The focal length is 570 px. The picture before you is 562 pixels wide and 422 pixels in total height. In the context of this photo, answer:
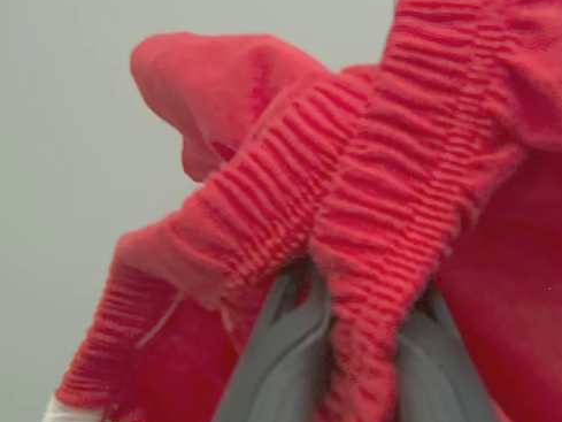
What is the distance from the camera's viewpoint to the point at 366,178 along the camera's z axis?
0.08 m

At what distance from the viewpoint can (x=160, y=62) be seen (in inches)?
5.01

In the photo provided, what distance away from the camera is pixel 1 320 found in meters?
0.64

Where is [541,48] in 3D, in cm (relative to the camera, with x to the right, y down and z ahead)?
(3.8, -2.4, 7.7)

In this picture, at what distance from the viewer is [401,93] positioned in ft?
0.26

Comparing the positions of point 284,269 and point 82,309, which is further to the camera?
point 82,309

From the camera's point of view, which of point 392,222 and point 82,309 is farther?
point 82,309

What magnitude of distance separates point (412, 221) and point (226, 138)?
0.05m

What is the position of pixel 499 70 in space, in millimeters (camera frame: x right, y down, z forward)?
(31, -20, 77)

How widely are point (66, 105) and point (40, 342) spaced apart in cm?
26.5

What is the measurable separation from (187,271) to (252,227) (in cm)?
1.4

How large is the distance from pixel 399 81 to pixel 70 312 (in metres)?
0.65

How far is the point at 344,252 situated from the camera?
0.08m

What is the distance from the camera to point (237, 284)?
9.0cm

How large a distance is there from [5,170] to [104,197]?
0.10m

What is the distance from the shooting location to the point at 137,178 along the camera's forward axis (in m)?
0.65

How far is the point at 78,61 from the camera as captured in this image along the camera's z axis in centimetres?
58.3

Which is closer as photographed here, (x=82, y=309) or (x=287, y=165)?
(x=287, y=165)

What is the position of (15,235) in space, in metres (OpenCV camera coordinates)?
(-0.266, 0.024, 0.614)

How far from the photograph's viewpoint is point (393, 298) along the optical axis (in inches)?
3.01

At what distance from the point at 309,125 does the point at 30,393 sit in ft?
2.27
